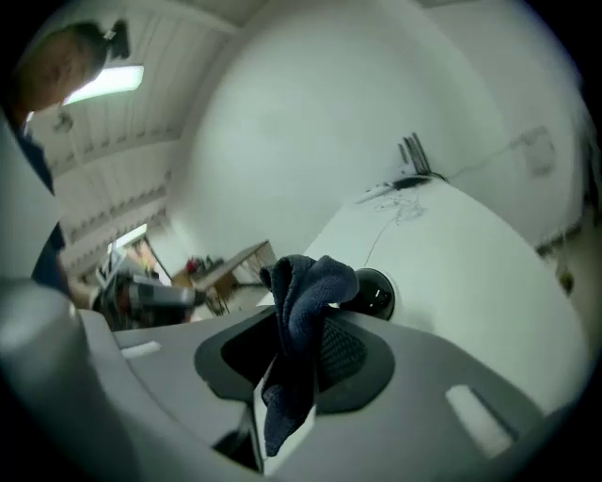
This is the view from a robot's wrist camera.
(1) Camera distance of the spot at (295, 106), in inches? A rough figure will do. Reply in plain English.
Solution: The range from the camera to the spot at (295, 106) is 32 inches.
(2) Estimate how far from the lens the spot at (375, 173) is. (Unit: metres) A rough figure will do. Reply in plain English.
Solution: The spot at (375, 173) lies at roughly 0.83 metres from the camera.
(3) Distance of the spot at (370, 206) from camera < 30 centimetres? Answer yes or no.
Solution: no
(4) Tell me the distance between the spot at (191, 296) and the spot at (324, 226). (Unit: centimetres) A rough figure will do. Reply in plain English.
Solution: The straight-line distance between the spot at (191, 296) and the spot at (324, 226) is 113 centimetres.
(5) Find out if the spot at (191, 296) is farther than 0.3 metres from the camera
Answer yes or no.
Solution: no
